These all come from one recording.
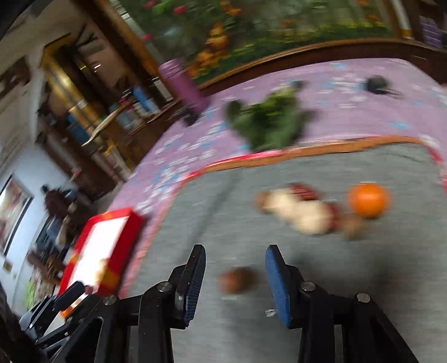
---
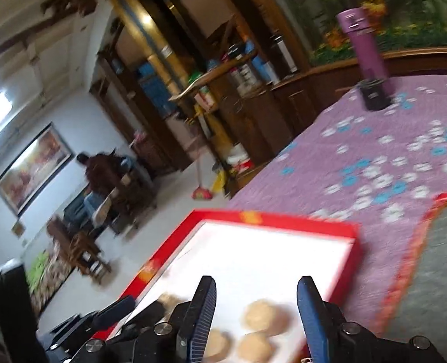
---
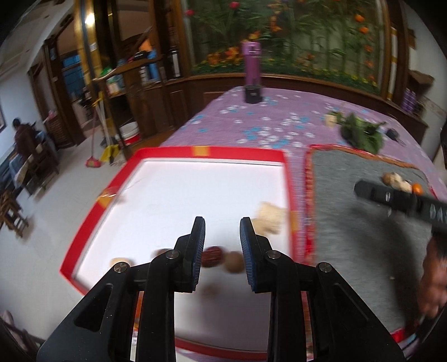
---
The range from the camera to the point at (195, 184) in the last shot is twenty-five centimetres.
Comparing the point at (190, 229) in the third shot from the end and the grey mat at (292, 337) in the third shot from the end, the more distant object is the point at (190, 229) in the third shot from the end.
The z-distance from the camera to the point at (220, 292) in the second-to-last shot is twenty-three centimetres.
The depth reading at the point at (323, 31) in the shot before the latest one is one hundred fourteen centimetres.
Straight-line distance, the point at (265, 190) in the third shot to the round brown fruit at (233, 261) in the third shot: eleven centimetres.
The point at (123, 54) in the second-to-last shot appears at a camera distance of three hundred sixty-eight centimetres.
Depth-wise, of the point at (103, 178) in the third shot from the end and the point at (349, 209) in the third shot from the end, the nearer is the point at (349, 209) in the third shot from the end.
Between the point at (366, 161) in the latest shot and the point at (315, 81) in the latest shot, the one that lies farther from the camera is the point at (315, 81) in the latest shot.
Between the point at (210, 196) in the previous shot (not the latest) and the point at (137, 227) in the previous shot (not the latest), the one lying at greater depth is the point at (137, 227) in the previous shot (not the latest).
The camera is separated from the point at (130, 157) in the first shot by one hundred sixteen centimetres.
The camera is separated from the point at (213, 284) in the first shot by sixteen centimetres.
